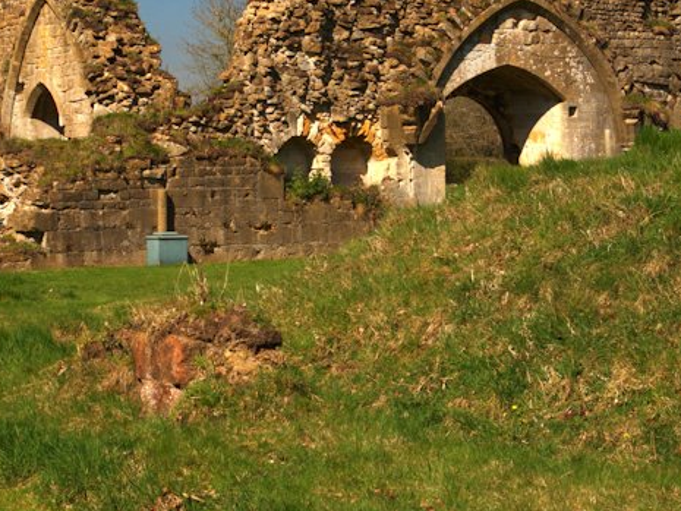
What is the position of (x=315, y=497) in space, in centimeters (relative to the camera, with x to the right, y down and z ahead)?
(-11, 106, 551)

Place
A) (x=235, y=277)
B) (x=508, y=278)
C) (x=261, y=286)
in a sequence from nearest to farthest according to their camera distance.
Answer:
1. (x=508, y=278)
2. (x=261, y=286)
3. (x=235, y=277)

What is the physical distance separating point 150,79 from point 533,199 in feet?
37.2

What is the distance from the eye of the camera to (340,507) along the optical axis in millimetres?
5311

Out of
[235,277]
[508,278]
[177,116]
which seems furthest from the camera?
[177,116]

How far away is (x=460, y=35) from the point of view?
20410 mm

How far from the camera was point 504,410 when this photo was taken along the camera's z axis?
6.58m

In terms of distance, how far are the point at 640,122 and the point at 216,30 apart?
70.3 ft

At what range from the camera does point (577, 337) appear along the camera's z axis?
6.89 metres

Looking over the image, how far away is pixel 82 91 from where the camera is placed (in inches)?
799

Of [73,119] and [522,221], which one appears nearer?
[522,221]

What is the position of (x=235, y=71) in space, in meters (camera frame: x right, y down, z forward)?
(-1.65, -2.90, 19.35)

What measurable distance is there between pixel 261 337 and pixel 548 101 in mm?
15766

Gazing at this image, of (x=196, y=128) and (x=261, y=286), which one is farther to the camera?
(x=196, y=128)

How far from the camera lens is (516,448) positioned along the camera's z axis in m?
6.15

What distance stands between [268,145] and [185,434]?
13.1 m

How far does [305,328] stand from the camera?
8.11m

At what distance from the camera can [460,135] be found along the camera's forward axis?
146ft

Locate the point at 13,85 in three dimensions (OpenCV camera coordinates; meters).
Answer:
(-6.10, -3.17, 22.71)

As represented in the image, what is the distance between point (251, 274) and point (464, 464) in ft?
29.8

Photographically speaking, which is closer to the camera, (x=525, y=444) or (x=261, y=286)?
(x=525, y=444)

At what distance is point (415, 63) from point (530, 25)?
2.32 m

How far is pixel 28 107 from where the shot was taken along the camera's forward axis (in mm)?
23038
